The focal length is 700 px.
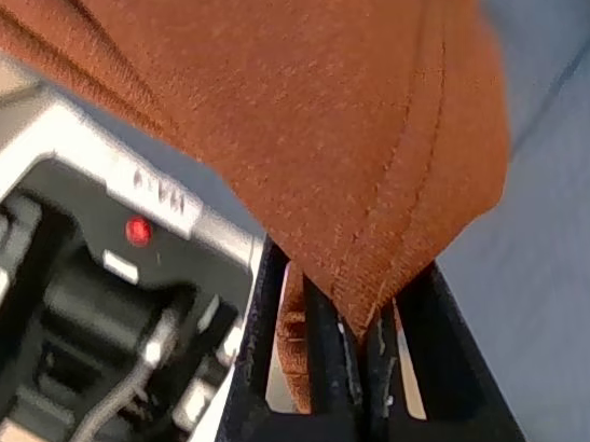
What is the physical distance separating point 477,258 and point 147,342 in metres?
0.56

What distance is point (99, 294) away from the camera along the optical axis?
845 mm

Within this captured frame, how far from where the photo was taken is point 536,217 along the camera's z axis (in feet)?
1.21

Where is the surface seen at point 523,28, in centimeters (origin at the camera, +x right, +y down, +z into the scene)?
(10.7, -9.0, 32.6)

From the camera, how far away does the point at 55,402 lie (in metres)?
0.86

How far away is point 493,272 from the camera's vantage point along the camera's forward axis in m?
0.39

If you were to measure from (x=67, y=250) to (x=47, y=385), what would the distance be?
17.8 cm

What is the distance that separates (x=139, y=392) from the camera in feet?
2.95

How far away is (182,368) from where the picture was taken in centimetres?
89.9

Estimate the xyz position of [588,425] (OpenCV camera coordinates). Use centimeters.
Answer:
(17.3, 12.1, 41.4)

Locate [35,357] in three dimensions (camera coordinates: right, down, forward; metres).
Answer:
(-0.326, 0.171, 0.857)

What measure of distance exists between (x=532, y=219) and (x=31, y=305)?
66.9cm

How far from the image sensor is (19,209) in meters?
0.82

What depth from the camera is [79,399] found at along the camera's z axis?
0.86 meters

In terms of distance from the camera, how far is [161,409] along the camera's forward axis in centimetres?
91.1

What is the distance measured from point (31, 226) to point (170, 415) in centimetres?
30.5
